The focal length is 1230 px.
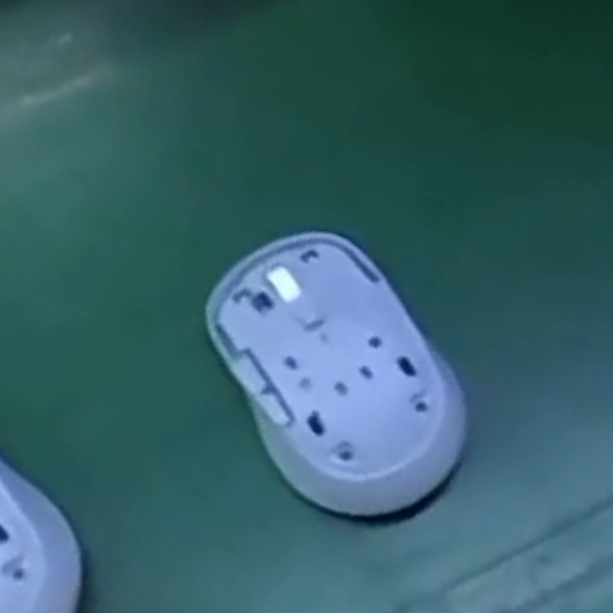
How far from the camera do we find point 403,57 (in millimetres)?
530

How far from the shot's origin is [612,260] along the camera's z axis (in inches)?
22.63

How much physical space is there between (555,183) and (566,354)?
100mm

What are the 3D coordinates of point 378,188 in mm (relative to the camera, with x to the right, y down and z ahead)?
(33, -54, 563)

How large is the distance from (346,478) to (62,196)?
24.0 cm

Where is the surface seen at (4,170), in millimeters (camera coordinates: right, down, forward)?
(-136, -62, 561)

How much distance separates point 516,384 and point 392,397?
244 millimetres

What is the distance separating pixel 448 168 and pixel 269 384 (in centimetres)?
19.2

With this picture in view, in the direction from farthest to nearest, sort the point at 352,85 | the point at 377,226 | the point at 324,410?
the point at 377,226
the point at 352,85
the point at 324,410

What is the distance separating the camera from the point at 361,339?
1.312 ft

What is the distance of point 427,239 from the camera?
0.58 metres

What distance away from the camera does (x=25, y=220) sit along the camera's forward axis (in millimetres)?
578

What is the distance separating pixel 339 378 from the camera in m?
0.39

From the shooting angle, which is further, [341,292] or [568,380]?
[568,380]

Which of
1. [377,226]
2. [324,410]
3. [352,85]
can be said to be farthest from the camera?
[377,226]

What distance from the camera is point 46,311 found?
606 millimetres

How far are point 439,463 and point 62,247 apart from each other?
0.26 metres

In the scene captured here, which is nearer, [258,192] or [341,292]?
[341,292]

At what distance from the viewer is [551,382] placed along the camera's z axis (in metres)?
0.62

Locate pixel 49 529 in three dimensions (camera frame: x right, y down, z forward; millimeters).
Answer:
(-81, 70, 404)

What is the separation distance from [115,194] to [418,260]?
0.477 ft

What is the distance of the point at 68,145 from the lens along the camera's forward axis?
1.815 ft

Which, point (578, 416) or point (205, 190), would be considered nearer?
point (205, 190)
